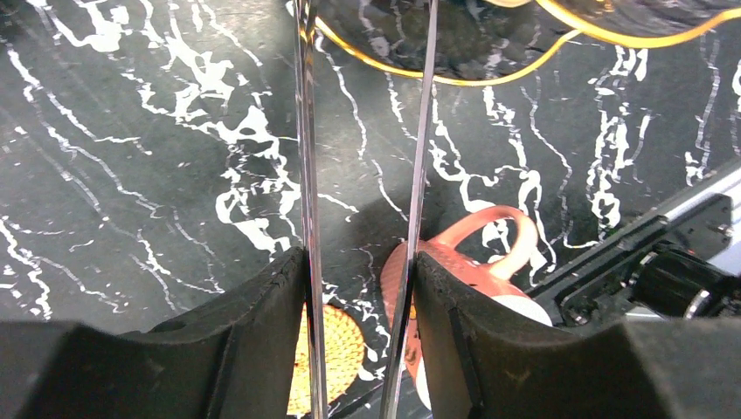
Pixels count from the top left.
the tan mug offset from the gripper tips along pointing direction:
2.2 cm
hand lateral shift for the tan mug:
Right 6.9 cm
